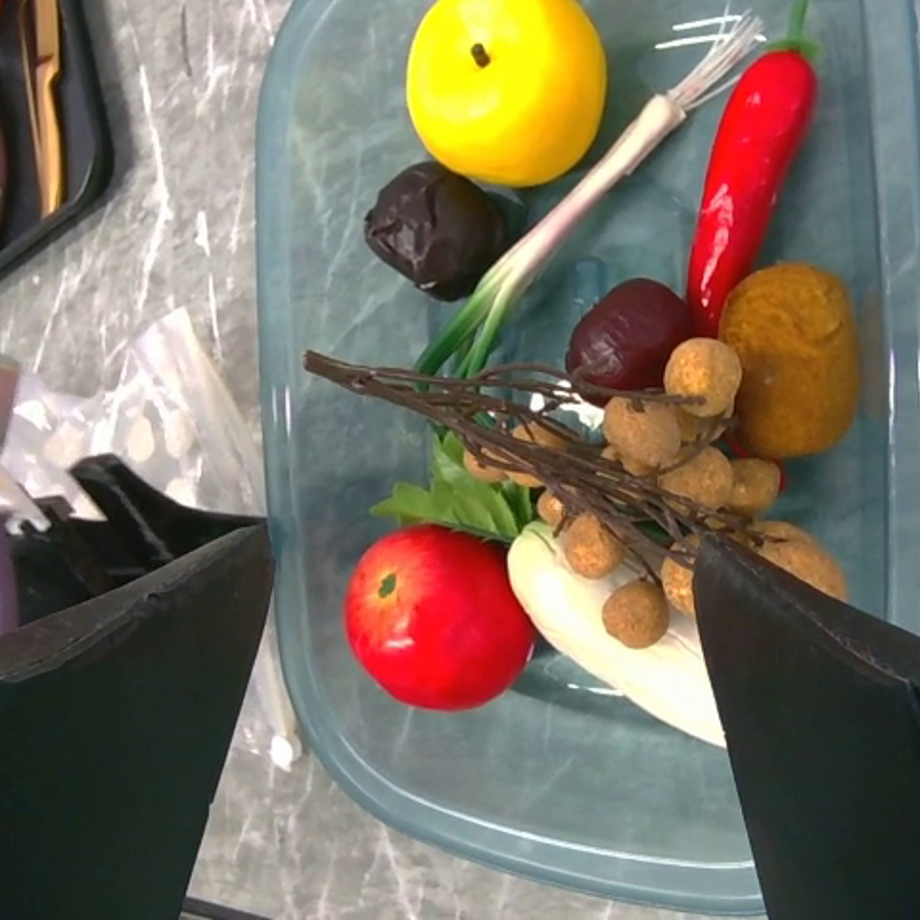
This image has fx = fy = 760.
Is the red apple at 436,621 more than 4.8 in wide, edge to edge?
No.

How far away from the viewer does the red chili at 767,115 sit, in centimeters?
Depth: 26.5 cm.

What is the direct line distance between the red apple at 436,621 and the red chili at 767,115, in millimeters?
Just about 222 mm.

